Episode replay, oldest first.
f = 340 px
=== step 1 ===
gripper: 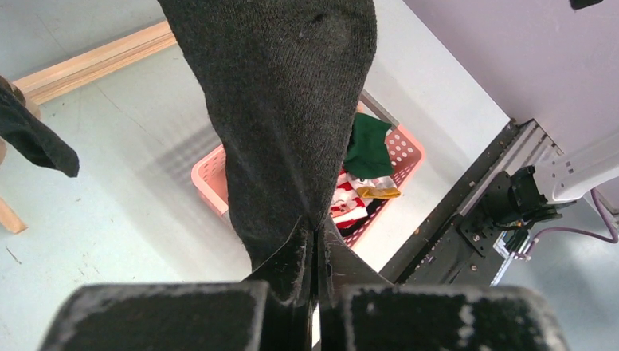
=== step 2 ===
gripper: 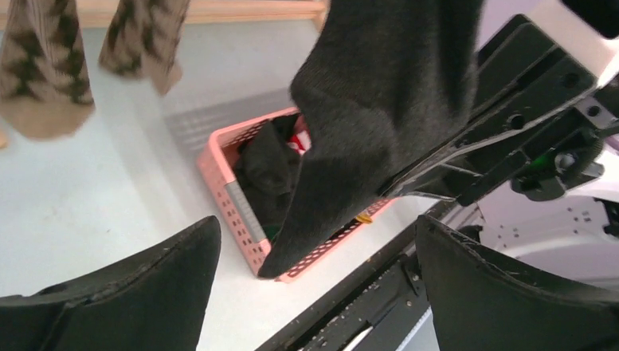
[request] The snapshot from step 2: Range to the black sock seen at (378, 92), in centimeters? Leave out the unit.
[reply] 16.3
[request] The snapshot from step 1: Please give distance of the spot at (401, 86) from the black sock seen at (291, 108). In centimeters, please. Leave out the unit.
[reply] 62.7
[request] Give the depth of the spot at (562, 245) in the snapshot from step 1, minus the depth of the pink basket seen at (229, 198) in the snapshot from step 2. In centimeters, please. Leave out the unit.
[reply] 23.5
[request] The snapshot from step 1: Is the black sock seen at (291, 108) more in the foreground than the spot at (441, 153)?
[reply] yes
